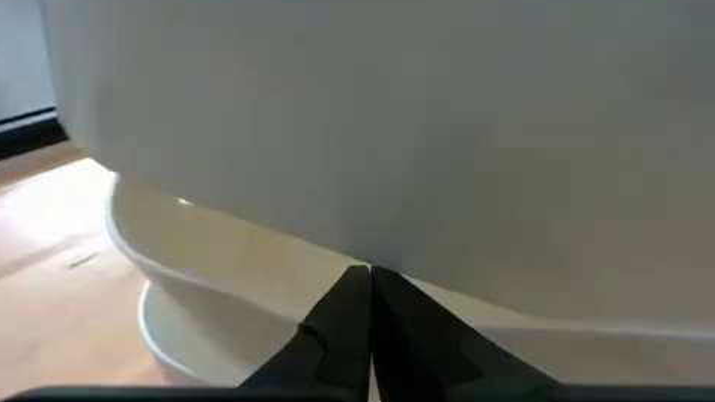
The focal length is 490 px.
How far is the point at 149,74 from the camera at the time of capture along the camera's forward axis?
0.118 m

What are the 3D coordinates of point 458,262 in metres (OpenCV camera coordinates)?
(0.023, 0.014, 0.115)

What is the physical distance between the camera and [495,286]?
116 mm

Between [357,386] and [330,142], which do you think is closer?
[357,386]

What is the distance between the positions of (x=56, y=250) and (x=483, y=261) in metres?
0.224

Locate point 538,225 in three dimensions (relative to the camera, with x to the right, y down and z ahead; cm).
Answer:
(3.9, 0.5, 10.9)

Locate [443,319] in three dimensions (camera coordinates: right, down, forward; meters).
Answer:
(0.013, 0.019, 0.077)

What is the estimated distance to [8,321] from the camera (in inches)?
8.15

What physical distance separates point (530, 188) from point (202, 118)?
0.078 metres

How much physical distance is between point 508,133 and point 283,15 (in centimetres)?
5.3

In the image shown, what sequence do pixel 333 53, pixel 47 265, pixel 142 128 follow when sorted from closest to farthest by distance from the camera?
1. pixel 333 53
2. pixel 142 128
3. pixel 47 265

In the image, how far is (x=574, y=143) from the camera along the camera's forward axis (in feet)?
0.333

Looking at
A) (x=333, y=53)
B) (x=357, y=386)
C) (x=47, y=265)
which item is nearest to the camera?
(x=357, y=386)

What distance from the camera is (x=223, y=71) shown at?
0.112 m

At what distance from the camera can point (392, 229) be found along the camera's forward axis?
11.5 cm

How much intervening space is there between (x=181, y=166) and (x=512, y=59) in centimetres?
8.4

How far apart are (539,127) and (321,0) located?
5.2cm

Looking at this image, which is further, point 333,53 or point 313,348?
point 333,53

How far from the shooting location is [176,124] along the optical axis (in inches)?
4.78

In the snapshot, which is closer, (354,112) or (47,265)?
(354,112)

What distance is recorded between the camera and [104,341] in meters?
0.208

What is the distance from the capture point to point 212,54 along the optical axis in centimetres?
11.1

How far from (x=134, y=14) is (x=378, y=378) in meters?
0.097
